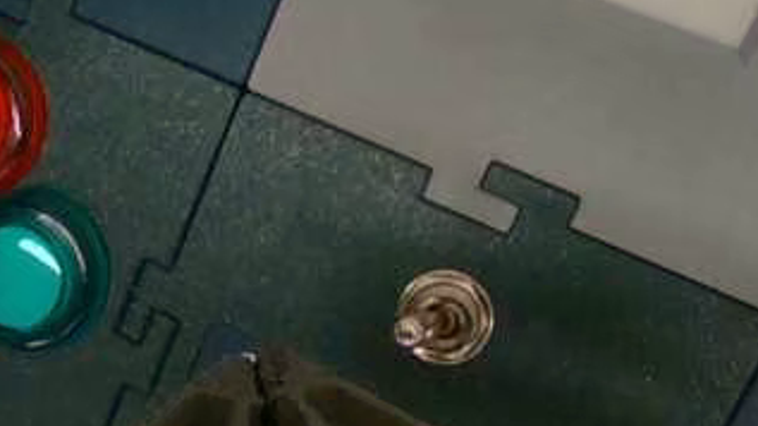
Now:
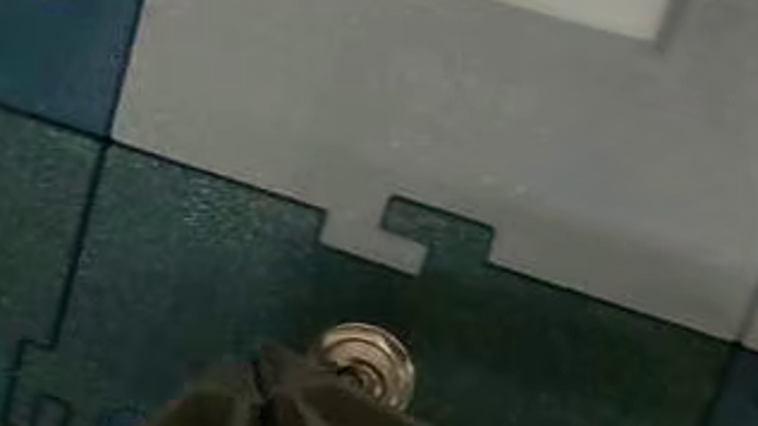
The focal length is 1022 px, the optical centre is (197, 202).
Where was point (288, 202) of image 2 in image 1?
[398, 157]
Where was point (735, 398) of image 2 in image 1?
out of view
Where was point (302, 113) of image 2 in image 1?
[421, 81]
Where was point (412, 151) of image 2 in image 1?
[515, 123]
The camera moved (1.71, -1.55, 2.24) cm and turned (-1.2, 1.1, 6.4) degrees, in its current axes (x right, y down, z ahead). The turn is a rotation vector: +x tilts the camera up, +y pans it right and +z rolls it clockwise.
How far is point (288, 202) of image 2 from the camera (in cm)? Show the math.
In image 1: (398, 157)
Lens distortion: small
Corrected for the turn = (398, 157) rotated by (1.2, -1.1, -6.4) degrees = (371, 115)
Shift in y = 115 - 202 = -87 px
Pixels from centre = 115 - 202 = -87 px
Depth = (focal length * move down - pixels from centre * move ahead) / shift = (1022 * (-1.55) - (-87) * 2.24) / (-87) = (-1584.1 - (-194.88)) / (-87) = -1389.22 / (-87) = 16.0 cm
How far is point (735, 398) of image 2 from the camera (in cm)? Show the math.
In image 1: out of view, so can't triangulate
Depth by eye: about 14.8 cm
